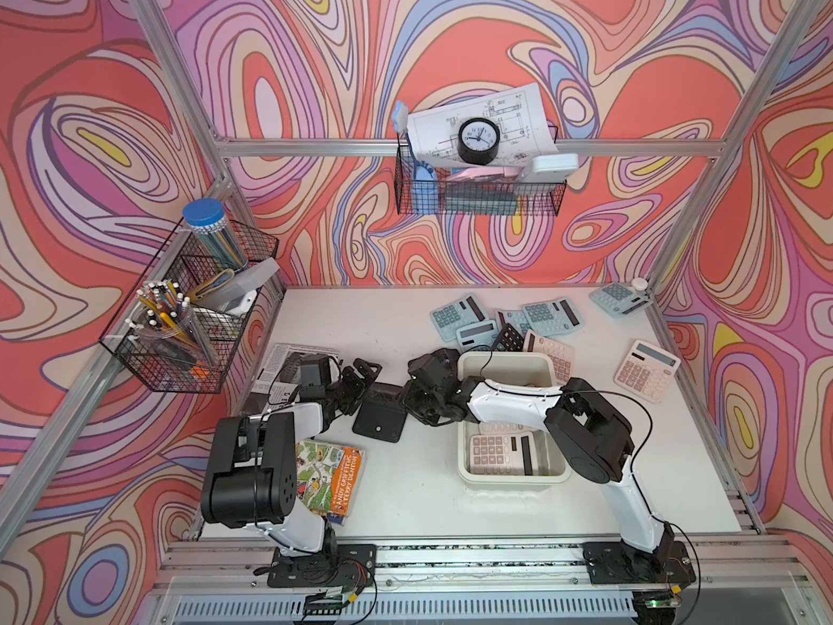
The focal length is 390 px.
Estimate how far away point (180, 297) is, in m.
0.62
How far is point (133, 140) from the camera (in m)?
0.69
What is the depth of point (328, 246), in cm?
115.0
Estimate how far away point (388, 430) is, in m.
0.92
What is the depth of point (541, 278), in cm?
124.4
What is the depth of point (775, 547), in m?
0.79
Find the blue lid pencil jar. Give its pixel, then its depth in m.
(207, 216), 0.701 m
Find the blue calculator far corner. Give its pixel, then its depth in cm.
(616, 298), 117.0 cm
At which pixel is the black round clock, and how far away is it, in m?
(479, 137), 0.800 m
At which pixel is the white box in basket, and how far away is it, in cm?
(558, 166), 71.8 cm
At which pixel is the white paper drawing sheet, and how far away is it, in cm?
(520, 116), 84.2 cm
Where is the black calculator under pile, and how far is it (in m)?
(511, 338), 1.024 m
